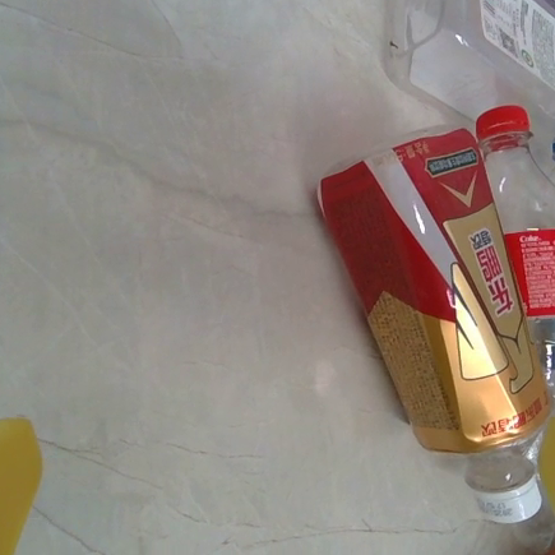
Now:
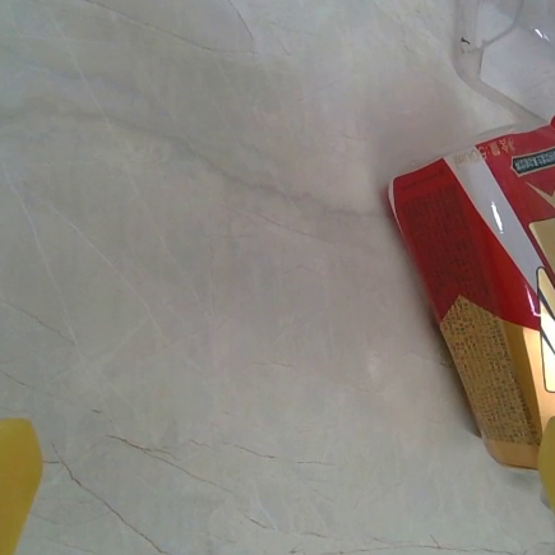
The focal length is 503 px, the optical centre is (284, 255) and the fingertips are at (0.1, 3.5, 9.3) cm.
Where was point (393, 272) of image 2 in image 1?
[323, 270]
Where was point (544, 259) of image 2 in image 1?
[457, 255]
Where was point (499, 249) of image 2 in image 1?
[416, 246]
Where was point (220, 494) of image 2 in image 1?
[150, 491]
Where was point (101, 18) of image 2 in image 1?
[21, 23]
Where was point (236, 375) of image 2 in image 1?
[166, 375]
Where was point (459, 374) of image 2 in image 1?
[387, 365]
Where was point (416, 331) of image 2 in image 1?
[346, 326]
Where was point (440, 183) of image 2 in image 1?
[362, 184]
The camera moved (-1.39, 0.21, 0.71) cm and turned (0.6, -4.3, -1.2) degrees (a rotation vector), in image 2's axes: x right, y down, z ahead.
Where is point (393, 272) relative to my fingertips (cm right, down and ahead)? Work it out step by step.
In image 1: (323, 270)
Lens distortion: small
Without the rotation = (323, 270) rotated by (-0.6, 4.3, 1.2) degrees = (361, 277)
Parallax in x = 361 - 393 = -32 px
Pixels from centre = 361 - 284 = 77 px
Depth = (focal length · move right - pixels from centre · move ahead) / parallax = (503 · (-1.39) - 77 · 0.71) / (-32) = (-699.17 - 54.67) / (-32) = -753.84 / (-32) = 23.6 cm
Right of the camera = (x - centre x) · depth / focal length = (393 - 284) · 23.6 / 503 = 5.1 cm
Down from the camera = (y - centre y) · depth / focal length = (272 - 255) · 23.6 / 503 = 0.8 cm
From the fingertips = (right, down, depth) - fingertips = (5.1, 0.8, 23.6) - (0.1, 3.5, 9.3) = (5.0, -2.7, 14.3) cm
Between the fingers? no
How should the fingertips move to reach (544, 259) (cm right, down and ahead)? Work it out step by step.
In image 1: (457, 255)
Lens distortion: small
Without the rotation = (457, 255) rotated by (-0.6, 4.3, 1.2) degrees = (500, 264)
Parallax in x = 500 - 544 = -44 px
Pixels from centre = 500 - 284 = 216 px
Depth = (focal length · move right - pixels from centre · move ahead) / parallax = (503 · (-1.39) - 216 · 0.71) / (-44) = (-699.17 - 153.36) / (-44) = -852.53 / (-44) = 19.4 cm
Right of the camera = (x - centre x) · depth / focal length = (544 - 284) · 19.4 / 503 = 10.0 cm
Down from the camera = (y - centre y) · depth / focal length = (259 - 255) · 19.4 / 503 = 0.2 cm
From the fingertips = (right, down, depth) - fingertips = (10.0, 0.2, 19.4) - (0.1, 3.5, 9.3) = (9.9, -3.3, 10.1) cm
Between the fingers? no
